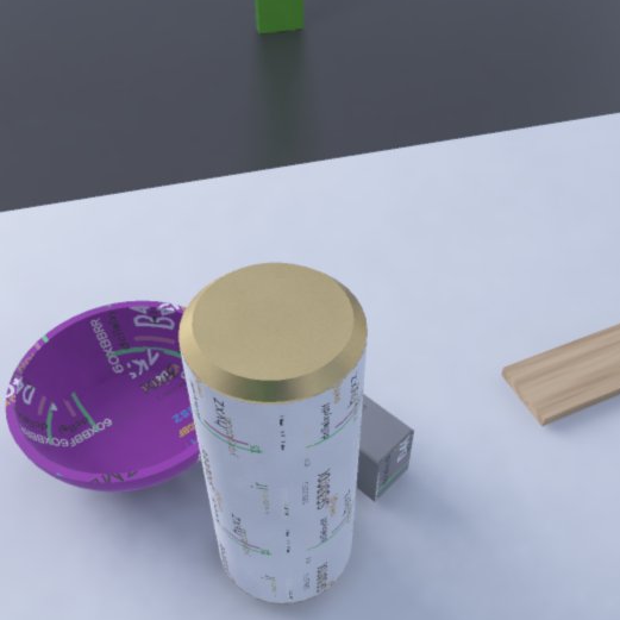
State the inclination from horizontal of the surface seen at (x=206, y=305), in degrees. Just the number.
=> 0
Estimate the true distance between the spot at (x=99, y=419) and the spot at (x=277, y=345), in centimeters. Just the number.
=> 16.7
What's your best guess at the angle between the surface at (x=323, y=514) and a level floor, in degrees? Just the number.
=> 90
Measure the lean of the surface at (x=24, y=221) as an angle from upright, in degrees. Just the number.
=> 90
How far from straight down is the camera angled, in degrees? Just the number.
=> 44
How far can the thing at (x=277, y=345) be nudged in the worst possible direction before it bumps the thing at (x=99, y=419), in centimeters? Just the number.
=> 1.3
